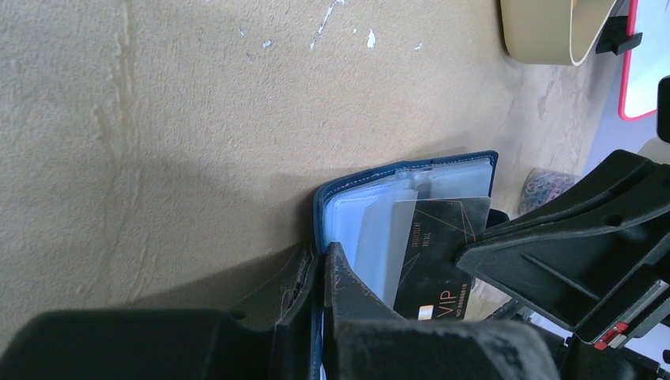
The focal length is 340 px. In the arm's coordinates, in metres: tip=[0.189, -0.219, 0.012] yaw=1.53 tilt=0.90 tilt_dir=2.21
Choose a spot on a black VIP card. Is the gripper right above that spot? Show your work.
Black VIP card: at (449, 219)
Where the gripper would land: (310, 244)
Offset right in the image: about 0.073 m
Offset up in the image: about 0.000 m
Image right, in the arm's axes = (cos(yaw), sin(yaw)) = (cos(1.53), sin(1.53)) = (0.041, 0.999)
Image up, in the arm's axes = (-sin(yaw), cos(yaw)) = (-0.999, 0.041)
Move = offset right * image right + offset up * image up = 0.073 * (0.041, 0.999) + 0.000 * (-0.999, 0.041) = (0.003, 0.073) m
New position = tip + move = (0.189, -0.219) + (0.003, 0.073) = (0.192, -0.146) m
Length of the move = sqrt(0.003^2 + 0.073^2) = 0.073 m
Lined up (within 0.02 m)? 0.073 >= 0.02, so no
